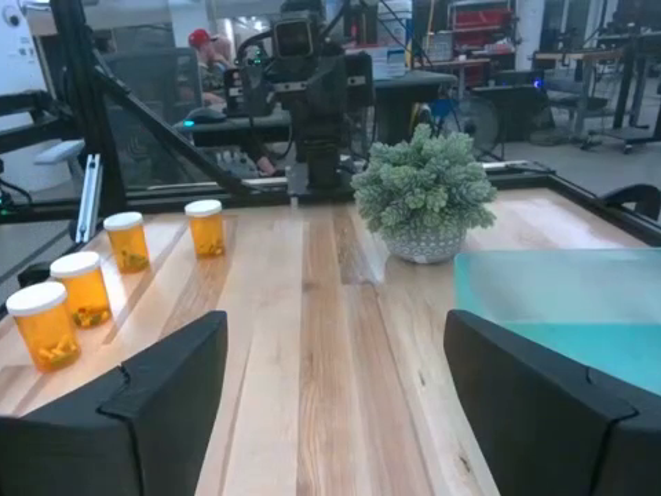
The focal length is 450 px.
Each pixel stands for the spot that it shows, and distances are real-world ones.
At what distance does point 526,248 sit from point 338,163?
1.034 ft

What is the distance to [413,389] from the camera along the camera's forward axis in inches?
13.37

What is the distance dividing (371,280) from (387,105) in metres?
0.82

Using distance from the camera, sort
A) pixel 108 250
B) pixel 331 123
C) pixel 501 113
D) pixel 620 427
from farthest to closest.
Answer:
pixel 501 113
pixel 331 123
pixel 108 250
pixel 620 427

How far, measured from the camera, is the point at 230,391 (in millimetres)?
340

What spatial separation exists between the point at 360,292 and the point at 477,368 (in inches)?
15.03

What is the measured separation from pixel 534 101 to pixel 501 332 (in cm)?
414.6

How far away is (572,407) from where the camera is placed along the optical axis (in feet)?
0.22

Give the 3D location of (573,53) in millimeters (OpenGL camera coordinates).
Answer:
(1882, 1517, -3642)

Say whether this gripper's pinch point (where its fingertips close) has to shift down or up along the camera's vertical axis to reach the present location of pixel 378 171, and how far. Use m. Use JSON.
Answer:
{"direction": "up", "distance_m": 0.101}

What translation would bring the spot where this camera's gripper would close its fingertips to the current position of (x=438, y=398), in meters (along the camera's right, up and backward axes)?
(0.076, -0.090, -0.221)

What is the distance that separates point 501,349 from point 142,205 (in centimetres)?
76.3

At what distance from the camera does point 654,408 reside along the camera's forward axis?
64 millimetres

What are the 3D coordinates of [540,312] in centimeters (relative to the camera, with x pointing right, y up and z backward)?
(18.4, -5.6, -40.9)

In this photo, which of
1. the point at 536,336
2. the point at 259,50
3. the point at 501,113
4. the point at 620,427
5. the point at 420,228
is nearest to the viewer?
the point at 620,427

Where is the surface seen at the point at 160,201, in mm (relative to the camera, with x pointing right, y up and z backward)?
(-295, 80, -756)

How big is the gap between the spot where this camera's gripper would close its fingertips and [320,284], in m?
0.38

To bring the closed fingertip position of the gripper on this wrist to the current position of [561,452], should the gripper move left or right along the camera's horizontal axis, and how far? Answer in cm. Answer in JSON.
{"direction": "right", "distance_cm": 3.3}

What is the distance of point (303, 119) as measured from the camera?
687 mm

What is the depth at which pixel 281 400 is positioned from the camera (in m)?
0.33

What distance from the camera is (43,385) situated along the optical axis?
350 millimetres

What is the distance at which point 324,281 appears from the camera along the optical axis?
49.9 cm

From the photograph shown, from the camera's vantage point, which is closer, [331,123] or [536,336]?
[536,336]

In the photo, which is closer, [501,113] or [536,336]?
[536,336]

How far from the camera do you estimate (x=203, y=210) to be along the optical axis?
22.00 inches

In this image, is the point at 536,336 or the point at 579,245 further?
the point at 579,245

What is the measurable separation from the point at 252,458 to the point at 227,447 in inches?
0.79
